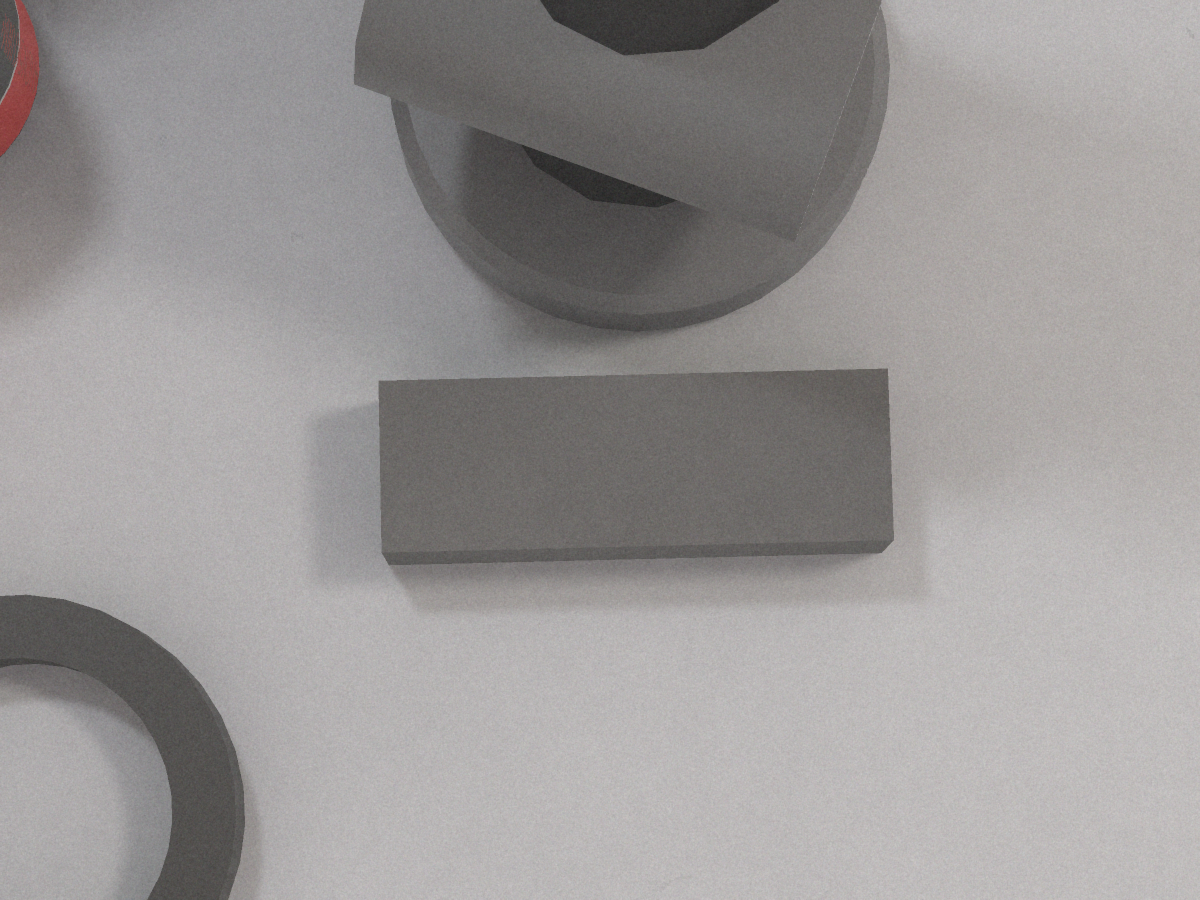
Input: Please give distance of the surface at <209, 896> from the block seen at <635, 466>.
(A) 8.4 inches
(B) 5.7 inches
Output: B
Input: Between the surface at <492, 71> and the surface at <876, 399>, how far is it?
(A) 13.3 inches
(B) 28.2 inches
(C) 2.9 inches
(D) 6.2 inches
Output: D
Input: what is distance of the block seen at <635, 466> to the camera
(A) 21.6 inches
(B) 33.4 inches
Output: B
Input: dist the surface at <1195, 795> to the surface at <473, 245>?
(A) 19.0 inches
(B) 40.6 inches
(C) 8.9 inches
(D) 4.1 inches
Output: C
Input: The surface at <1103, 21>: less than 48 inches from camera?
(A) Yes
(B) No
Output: A
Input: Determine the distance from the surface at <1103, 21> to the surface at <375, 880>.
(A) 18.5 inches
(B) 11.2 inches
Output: B
